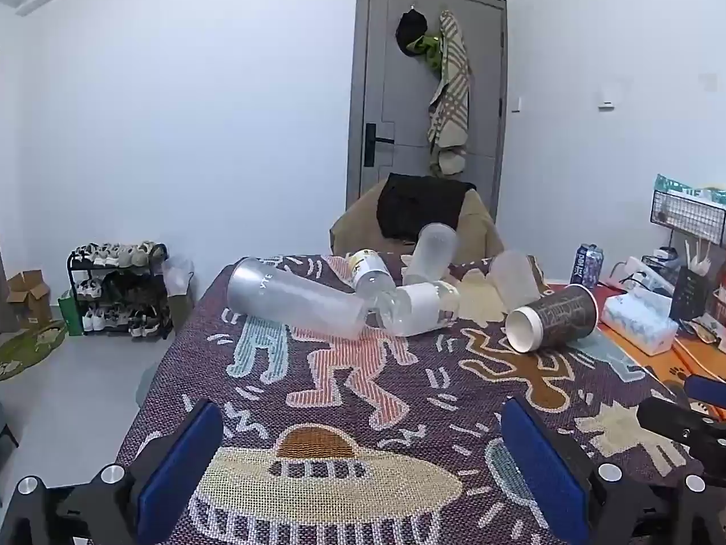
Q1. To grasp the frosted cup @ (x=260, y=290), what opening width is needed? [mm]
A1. about 68 mm

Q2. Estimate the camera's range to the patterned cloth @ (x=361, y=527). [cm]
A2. about 22.0 cm

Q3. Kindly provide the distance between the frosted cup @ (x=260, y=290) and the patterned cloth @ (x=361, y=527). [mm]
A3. about 334 mm

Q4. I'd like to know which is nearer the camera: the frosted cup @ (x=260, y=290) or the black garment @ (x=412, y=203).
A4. the frosted cup

